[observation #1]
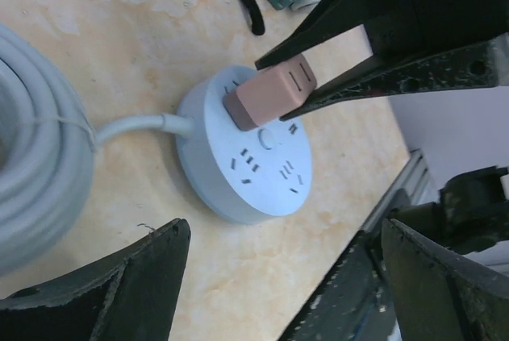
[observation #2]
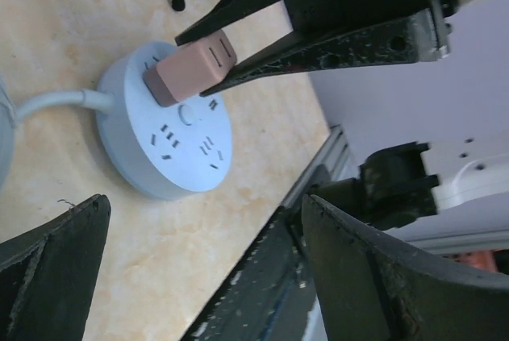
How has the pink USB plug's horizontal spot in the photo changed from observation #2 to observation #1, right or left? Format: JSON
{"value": "right"}

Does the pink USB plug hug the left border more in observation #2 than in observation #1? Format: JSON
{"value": "yes"}

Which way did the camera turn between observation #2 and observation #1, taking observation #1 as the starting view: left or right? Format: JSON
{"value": "right"}

